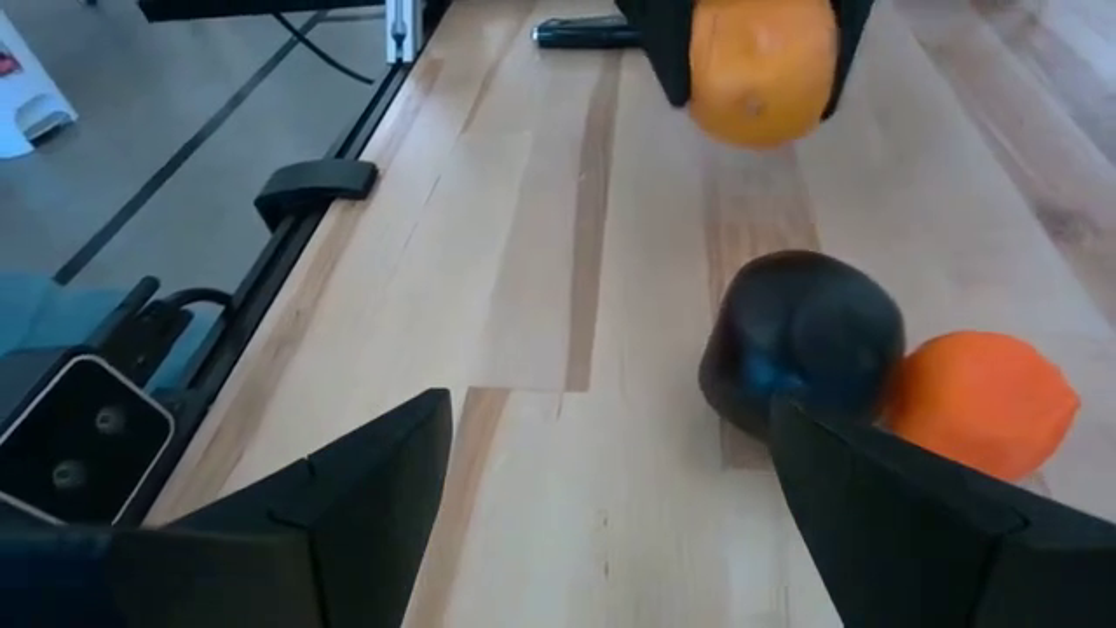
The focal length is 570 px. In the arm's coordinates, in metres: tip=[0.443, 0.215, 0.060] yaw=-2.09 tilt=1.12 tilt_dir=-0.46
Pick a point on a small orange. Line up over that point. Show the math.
Small orange: pixel (982, 400)
Going straight down, the gripper lands at: (629, 553)
Offset right in the picture ~ 0.093 m
Offset up in the picture ~ 0.022 m
Picture right, in the arm's axes = (cos(yaw), sin(yaw)) = (cos(-2.09), sin(-2.09)) = (-0.496, -0.868)
Picture up, in the arm's axes = (-sin(yaw), cos(yaw)) = (0.868, -0.496)
Move = offset right * picture right + offset up * picture up = 0.093 * (-0.496, -0.868) + 0.022 * (0.868, -0.496) = (-0.027, -0.092) m
Target = tip + move = (0.443, 0.215) + (-0.027, -0.092) = (0.416, 0.123) m
Length of the move = sqrt((-0.027)**2 + (-0.092)**2) = 0.096 m
Lined up already (within 0.02 m)? 0.096 >= 0.02, so no
